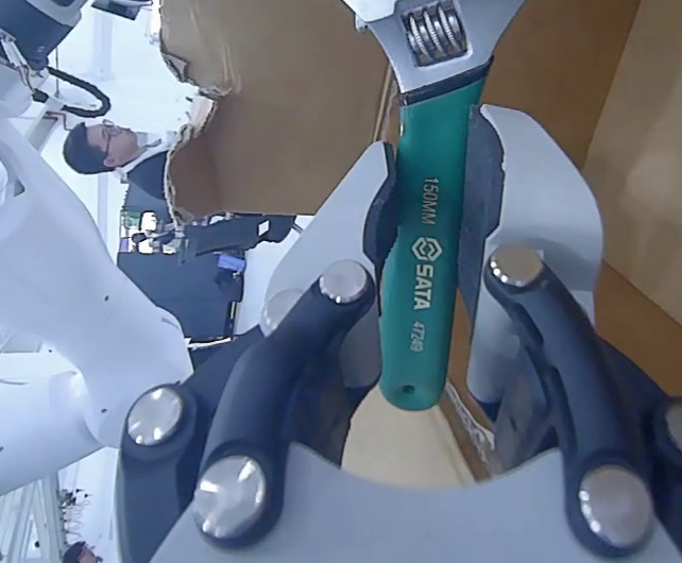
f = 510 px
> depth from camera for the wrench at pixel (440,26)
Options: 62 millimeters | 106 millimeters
106 millimeters
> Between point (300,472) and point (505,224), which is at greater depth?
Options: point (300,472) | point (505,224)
point (505,224)
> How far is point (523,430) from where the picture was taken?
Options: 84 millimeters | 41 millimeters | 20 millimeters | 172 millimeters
84 millimeters
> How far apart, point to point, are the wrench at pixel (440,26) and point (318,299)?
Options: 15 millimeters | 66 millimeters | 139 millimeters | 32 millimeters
66 millimeters
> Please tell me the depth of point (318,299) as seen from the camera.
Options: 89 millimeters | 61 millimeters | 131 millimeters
89 millimeters
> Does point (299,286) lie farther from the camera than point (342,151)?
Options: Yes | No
No
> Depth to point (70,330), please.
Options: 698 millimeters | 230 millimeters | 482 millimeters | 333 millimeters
482 millimeters
